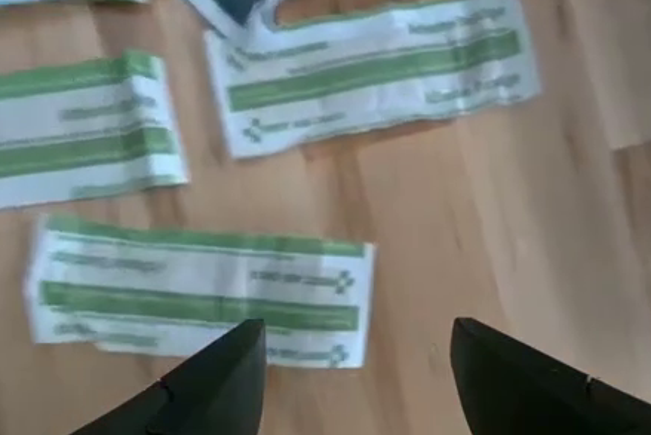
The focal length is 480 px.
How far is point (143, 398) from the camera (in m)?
0.068
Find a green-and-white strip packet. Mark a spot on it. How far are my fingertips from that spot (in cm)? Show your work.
Where the fingertips would meet: pixel (367, 335), depth: about 10.9 cm
Green-and-white strip packet: pixel (141, 291), depth: about 12.5 cm
Ahead = object depth - fingertip depth = 12.5 - 10.9 = 1.6 cm
Right of the fingertips: about -5.7 cm
Down from the fingertips: about -0.8 cm
Total distance = sqrt(ahead^2 + right^2 + down^2) = sqrt(1.6^2 + (-5.7)^2 + (-0.8)^2) = 6.0 cm
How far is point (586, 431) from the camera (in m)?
0.061
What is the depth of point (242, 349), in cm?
8.7
